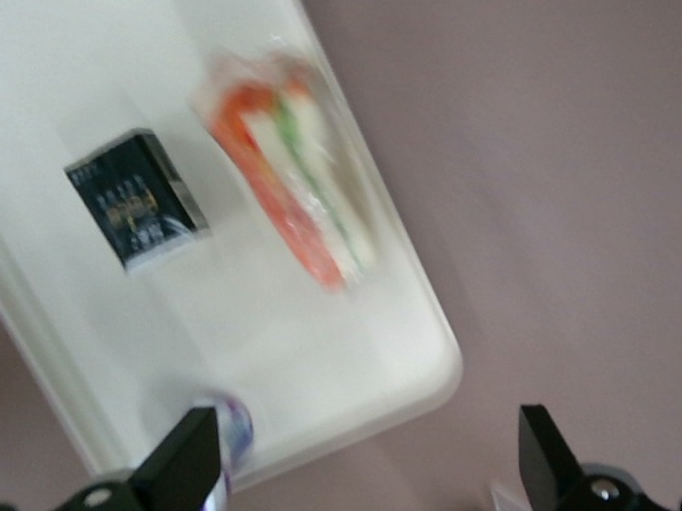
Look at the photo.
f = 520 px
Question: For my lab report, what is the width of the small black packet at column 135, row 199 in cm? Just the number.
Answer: 5.5

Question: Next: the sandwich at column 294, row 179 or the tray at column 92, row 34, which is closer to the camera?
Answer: sandwich

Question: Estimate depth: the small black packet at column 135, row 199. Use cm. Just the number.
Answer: 30.5

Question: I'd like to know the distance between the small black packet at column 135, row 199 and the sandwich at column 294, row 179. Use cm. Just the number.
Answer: 10.9

